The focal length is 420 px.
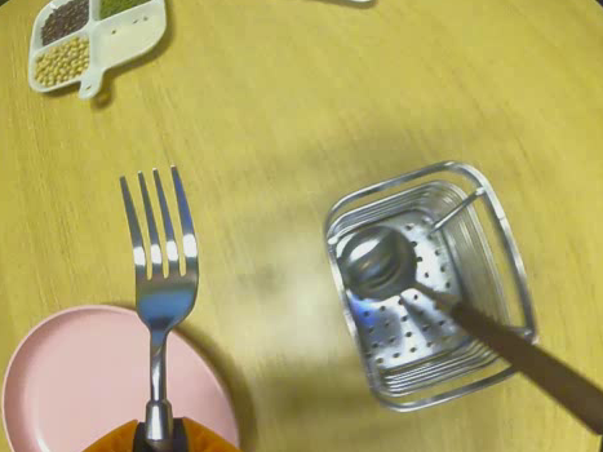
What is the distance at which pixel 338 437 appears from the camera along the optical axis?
0.237 metres

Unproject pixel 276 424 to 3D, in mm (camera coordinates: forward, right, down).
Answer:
(244, -8, 143)

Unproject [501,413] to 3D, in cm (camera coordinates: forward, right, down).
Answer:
(22.7, 14.1, 12.7)

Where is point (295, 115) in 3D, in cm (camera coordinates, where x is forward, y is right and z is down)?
(30.0, -0.1, -9.1)

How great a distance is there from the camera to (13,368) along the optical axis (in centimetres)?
24.4

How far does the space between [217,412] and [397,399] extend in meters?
0.114

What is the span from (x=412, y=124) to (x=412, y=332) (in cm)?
15.7

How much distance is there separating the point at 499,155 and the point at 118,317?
29.4cm

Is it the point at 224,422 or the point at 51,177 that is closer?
the point at 224,422

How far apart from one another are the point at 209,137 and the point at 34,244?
0.593 ft

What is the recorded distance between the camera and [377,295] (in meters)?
0.242

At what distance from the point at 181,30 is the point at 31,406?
39.5cm

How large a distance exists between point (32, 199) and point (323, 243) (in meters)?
0.252

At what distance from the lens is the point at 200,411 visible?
0.245 meters

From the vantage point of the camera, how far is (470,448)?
8.75 inches

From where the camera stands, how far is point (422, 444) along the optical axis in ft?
0.747

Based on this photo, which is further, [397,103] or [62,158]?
[62,158]

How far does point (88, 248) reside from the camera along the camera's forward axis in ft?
0.968

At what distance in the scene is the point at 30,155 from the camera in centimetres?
32.9

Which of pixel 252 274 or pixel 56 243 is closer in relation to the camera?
pixel 252 274

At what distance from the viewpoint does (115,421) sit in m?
0.251
